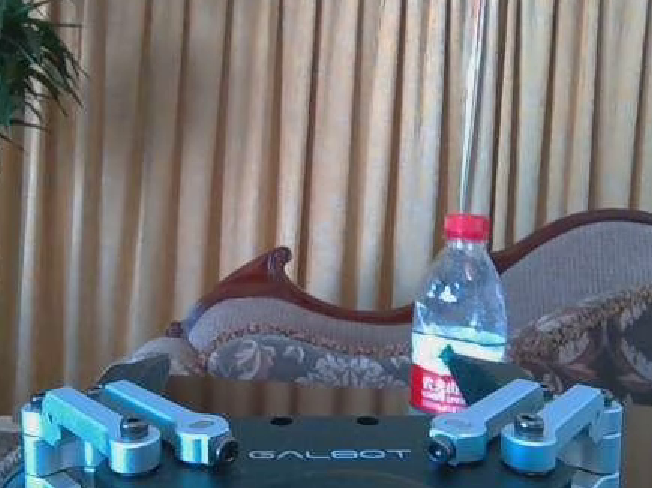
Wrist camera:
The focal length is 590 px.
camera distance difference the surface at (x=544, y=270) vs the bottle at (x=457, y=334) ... 145 cm
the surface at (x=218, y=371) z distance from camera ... 156 cm
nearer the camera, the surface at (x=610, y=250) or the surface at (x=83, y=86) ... The surface at (x=610, y=250)
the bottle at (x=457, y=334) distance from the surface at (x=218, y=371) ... 123 cm
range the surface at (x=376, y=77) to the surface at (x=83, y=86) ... 120 cm
